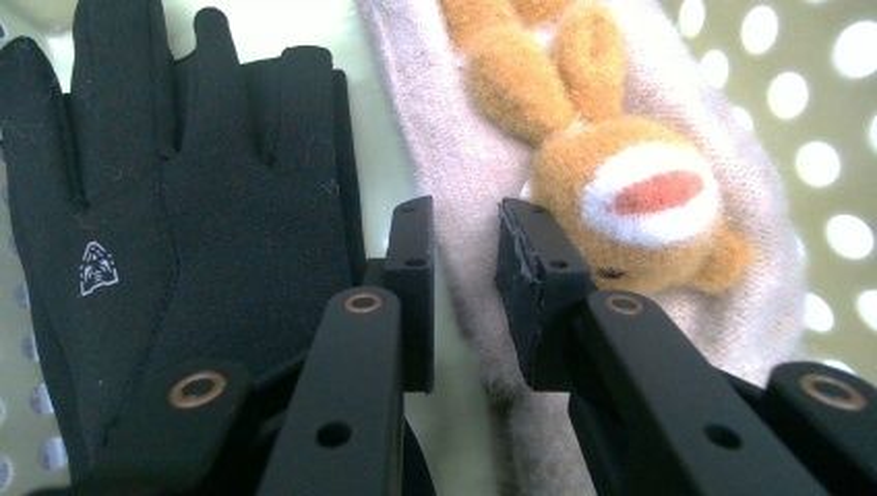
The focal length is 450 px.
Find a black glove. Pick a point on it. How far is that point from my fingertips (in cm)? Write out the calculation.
Where the fingertips would meet: at (458, 228), depth ≈ 10.8 cm
Black glove: at (180, 203), depth ≈ 11.3 cm
Ahead = object depth - fingertip depth = 11.3 - 10.8 = 0.5 cm
Right of the fingertips ≈ -7.0 cm
Down from the fingertips ≈ -0.7 cm
Distance = √(ahead² + right² + down²) = √(0.5² + (-7.0)² + (-0.7)²) = 7.1 cm
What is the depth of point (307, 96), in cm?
12.4
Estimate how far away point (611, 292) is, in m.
0.079
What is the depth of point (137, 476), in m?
0.046
